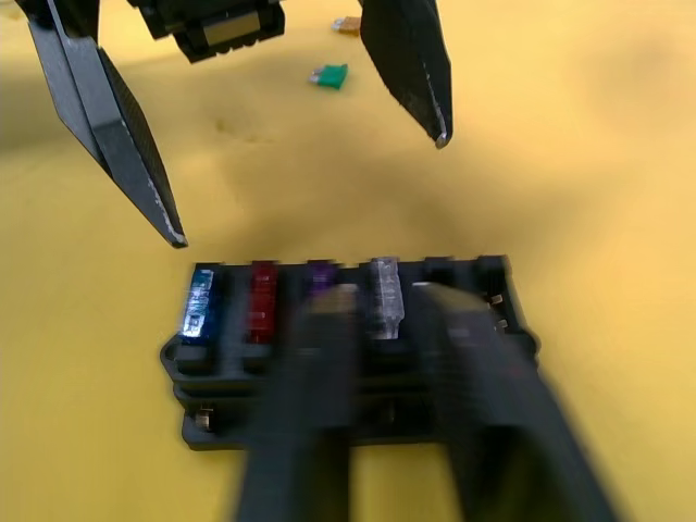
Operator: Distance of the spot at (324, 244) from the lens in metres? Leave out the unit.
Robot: 0.146
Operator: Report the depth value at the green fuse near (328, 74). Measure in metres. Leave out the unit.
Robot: 0.206
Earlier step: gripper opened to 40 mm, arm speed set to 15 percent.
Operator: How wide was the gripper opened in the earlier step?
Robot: 40 mm
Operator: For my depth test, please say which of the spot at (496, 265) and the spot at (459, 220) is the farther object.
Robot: spot at (459, 220)
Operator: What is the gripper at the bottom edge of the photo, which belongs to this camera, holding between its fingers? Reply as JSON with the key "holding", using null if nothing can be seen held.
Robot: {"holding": null}
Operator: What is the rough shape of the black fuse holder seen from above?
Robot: Roughly rectangular
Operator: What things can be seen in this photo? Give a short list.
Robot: Robot grippers, black fuse box, coloured fuses, yellow surface
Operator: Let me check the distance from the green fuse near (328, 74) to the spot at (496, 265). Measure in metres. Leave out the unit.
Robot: 0.135
